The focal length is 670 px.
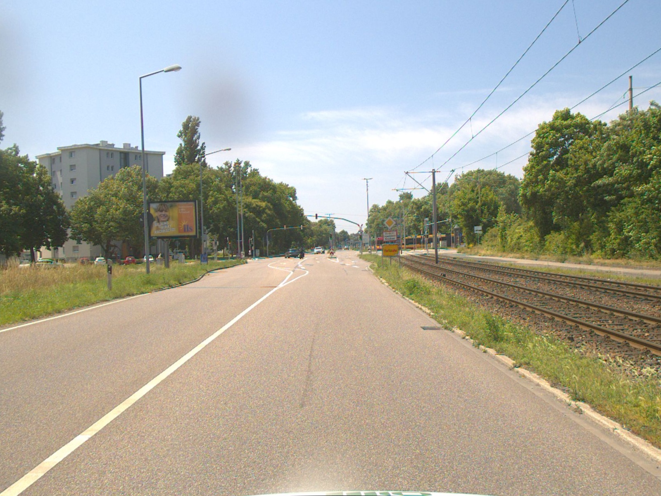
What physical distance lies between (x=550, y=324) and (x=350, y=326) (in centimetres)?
390

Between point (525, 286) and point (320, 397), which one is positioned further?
point (525, 286)

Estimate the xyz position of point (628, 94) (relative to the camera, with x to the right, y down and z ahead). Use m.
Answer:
(19.31, -9.44, 42.74)

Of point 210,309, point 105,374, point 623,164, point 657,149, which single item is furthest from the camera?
point 623,164

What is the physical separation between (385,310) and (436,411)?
1058 centimetres

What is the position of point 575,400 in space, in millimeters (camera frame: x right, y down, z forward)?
(2481, 1471, 6728)

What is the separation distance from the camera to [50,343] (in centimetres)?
1142

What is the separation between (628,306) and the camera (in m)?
15.5

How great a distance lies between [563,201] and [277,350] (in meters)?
46.2

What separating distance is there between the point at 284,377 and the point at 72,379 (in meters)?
2.55

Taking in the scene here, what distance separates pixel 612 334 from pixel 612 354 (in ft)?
6.34

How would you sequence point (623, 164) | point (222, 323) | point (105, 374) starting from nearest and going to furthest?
point (105, 374) → point (222, 323) → point (623, 164)

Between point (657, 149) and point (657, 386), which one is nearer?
point (657, 386)

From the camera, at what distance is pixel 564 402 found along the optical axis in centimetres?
677

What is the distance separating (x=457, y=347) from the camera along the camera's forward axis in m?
10.7

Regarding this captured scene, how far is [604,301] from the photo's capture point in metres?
17.0

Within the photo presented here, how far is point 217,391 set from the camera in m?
7.31

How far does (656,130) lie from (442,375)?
34.7m

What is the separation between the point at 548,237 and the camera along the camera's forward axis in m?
57.9

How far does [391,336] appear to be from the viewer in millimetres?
12071

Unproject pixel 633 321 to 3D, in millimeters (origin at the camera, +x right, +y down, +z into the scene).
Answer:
(6001, 1392, 13099)

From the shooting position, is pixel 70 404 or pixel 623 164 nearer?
pixel 70 404

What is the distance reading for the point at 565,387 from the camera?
7.23 metres
